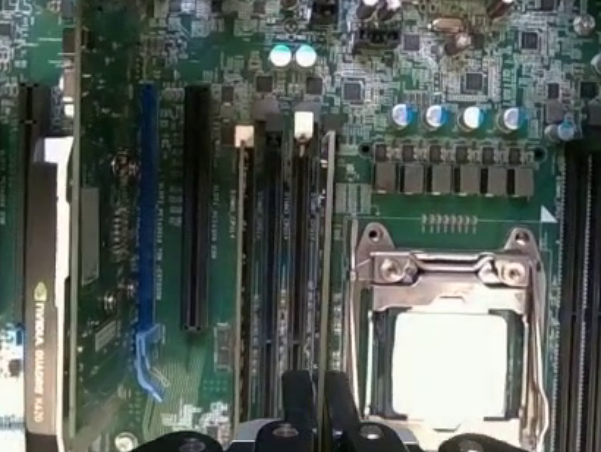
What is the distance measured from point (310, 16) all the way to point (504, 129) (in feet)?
0.28

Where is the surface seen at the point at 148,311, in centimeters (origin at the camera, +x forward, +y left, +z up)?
(21.4, 5.7, -3.2)

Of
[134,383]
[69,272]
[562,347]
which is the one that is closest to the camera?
[69,272]

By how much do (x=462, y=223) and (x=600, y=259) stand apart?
54mm

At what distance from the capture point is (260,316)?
216mm

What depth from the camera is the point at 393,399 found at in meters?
0.22

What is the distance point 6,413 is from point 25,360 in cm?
8.9

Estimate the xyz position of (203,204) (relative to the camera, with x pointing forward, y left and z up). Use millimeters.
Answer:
(214, 36, 8)

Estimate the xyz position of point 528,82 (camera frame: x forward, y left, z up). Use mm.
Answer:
(221, -86, 54)

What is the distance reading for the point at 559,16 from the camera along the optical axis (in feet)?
0.73

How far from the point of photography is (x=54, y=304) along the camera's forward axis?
14.7 centimetres

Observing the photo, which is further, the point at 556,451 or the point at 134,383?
the point at 556,451

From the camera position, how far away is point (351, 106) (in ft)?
0.71

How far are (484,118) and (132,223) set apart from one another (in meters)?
0.14

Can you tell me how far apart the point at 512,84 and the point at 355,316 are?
106 millimetres

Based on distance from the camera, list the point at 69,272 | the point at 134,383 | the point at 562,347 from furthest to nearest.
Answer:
the point at 562,347, the point at 134,383, the point at 69,272

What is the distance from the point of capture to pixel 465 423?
221mm

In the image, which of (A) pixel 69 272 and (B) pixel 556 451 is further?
(B) pixel 556 451

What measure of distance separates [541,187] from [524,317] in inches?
1.96

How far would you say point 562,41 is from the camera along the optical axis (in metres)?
0.22

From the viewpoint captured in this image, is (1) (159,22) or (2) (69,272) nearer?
(2) (69,272)

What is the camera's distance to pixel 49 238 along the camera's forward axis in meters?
0.15

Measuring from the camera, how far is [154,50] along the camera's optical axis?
0.700 feet
